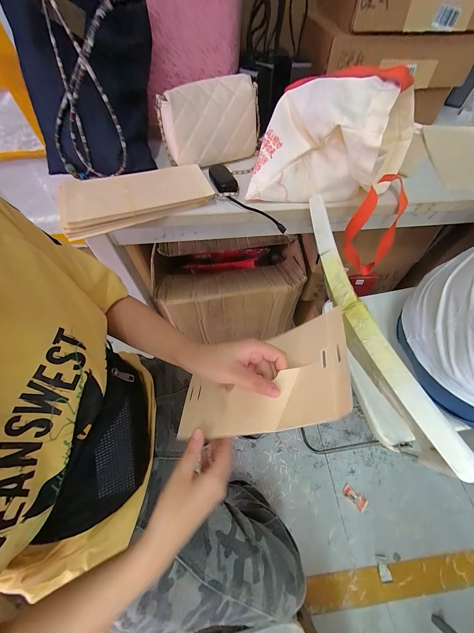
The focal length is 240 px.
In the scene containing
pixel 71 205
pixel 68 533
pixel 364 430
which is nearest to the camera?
pixel 68 533

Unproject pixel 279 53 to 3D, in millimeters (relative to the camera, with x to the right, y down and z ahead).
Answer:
(99, -617, 557)

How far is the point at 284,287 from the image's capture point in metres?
0.742

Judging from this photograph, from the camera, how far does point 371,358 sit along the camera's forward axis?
0.298 metres

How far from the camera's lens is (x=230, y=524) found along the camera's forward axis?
1.296 feet

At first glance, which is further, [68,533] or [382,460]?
[382,460]

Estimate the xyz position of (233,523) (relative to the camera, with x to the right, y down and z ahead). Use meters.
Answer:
(-0.005, 0.349, 0.400)

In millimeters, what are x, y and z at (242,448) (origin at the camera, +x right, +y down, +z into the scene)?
(19, 487, 876)

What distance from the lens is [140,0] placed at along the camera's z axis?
39.1cm

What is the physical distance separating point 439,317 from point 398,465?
661 millimetres

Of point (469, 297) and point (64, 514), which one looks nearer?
point (64, 514)

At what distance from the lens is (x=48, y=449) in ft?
0.776

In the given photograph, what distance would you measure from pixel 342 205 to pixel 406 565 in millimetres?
1039

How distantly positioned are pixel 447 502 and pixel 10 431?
119.2 cm

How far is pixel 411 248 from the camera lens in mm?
673

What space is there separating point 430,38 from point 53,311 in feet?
2.971

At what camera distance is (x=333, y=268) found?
365 mm

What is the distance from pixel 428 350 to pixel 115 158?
2.477 feet

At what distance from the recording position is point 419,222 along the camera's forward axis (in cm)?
54.7

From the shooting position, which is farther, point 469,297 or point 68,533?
point 469,297

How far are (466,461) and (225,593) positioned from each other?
1.238ft

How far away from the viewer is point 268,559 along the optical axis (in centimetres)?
38.5

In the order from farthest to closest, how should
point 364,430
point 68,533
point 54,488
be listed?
point 364,430
point 68,533
point 54,488
